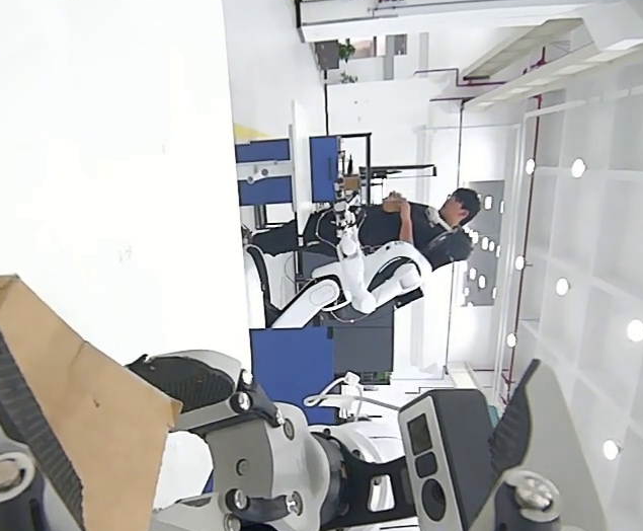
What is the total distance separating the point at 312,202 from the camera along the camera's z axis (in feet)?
10.098

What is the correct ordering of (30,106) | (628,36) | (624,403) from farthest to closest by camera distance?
(624,403) → (628,36) → (30,106)

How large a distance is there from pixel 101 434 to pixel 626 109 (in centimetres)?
641.1

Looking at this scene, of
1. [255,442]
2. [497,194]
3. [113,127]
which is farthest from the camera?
[497,194]

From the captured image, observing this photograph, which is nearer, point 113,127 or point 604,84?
point 113,127

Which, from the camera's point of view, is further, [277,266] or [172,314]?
[277,266]

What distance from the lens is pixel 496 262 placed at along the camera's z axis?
701.4 centimetres

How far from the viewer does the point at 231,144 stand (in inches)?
28.36

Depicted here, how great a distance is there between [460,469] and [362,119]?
272.25 inches

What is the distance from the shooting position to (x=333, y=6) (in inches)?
232.00

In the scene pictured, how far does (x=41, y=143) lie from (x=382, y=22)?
619.9 cm

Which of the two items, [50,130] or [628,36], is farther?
[628,36]

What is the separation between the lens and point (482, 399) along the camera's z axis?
0.732 feet

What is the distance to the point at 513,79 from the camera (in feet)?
22.795

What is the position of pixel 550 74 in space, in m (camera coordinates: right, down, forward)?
(2.600, -2.157, 6.083)

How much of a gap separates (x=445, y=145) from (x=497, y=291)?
2112 millimetres

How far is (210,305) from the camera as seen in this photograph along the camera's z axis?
1.901 feet

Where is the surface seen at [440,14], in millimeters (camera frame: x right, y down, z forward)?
(1245, -2620, 5627)

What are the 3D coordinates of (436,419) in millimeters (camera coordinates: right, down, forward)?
(51, 68, 212)

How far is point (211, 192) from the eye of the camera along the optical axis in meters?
0.615

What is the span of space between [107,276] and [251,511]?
205 mm

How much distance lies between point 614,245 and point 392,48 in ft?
11.809

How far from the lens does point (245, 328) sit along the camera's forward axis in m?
0.765
